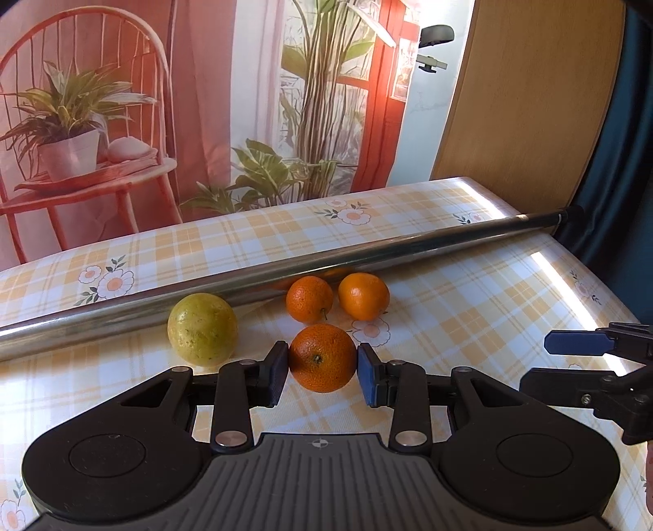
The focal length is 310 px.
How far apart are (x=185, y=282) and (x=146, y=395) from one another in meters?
0.141

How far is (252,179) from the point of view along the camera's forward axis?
2.015 ft

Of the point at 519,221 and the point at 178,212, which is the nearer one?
the point at 519,221

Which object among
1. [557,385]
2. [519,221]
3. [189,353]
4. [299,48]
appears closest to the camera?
[557,385]

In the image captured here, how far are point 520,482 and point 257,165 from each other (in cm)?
64.0

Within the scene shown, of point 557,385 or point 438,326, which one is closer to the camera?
point 557,385

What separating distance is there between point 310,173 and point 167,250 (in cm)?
43.3

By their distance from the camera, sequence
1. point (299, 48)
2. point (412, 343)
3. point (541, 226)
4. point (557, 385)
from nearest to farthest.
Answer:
point (557, 385) → point (412, 343) → point (541, 226) → point (299, 48)

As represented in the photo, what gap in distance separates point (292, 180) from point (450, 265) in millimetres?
437

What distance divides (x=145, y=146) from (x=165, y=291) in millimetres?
430

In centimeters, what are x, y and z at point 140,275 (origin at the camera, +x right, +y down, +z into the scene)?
(-16.5, 0.0, 24.7)

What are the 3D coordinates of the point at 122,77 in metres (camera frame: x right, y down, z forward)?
(-0.340, -0.339, 0.357)

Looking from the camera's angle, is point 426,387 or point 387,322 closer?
point 426,387

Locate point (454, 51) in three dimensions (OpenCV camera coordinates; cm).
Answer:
(39.3, -65.3, 64.5)

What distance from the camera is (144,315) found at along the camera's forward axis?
193 millimetres

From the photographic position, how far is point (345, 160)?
644 mm

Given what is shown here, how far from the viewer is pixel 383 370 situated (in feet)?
0.351

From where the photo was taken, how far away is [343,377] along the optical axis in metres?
0.136

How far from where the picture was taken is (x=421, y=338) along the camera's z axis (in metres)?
0.231

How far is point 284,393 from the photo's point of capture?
186 mm

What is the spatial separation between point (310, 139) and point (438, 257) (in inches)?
16.24

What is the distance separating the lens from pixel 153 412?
6.5 centimetres

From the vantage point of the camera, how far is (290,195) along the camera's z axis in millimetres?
660
